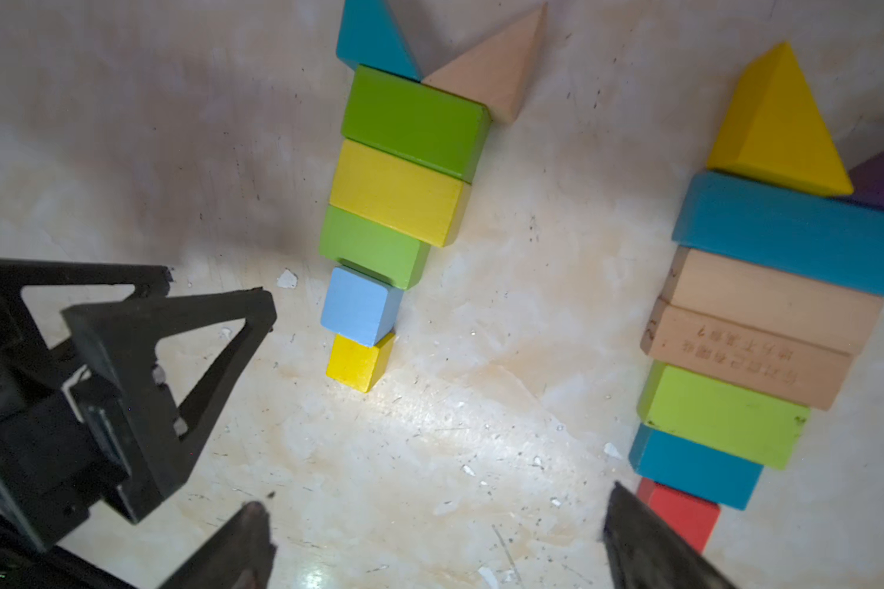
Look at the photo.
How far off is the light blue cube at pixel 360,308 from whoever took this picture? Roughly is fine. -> ~20 cm
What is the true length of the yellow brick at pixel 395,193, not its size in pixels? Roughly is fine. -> ~6 cm
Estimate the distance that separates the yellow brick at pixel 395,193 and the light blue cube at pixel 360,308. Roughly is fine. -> ~5 cm
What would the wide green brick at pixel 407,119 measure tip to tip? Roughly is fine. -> ~6 cm
